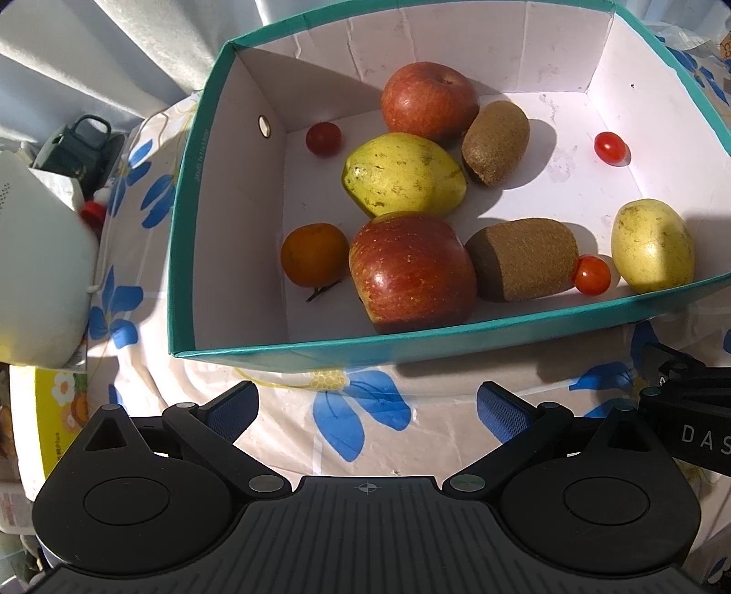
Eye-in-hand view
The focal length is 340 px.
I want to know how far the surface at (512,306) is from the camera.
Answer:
18 cm.
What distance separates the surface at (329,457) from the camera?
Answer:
20 cm.
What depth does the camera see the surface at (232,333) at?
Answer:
15 cm.
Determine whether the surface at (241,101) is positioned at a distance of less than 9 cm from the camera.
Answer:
No.
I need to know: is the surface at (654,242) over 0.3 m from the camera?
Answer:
No.
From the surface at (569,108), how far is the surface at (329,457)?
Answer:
32 cm.
